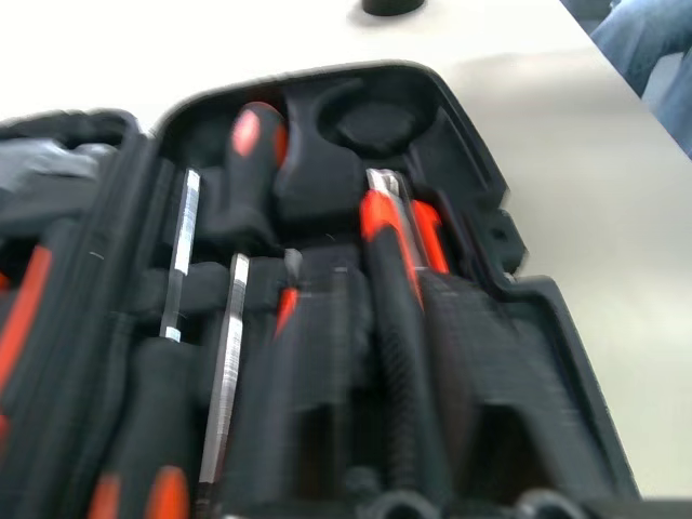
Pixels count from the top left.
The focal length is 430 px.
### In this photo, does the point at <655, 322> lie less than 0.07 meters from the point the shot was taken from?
No.

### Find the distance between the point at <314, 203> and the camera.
0.167 meters.

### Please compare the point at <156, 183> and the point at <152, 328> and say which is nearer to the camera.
The point at <152, 328>.

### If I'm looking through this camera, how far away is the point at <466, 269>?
0.140 meters.

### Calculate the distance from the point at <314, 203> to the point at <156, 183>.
0.071 meters.

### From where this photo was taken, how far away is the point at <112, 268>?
0.149 meters.

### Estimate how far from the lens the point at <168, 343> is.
0.132 meters.

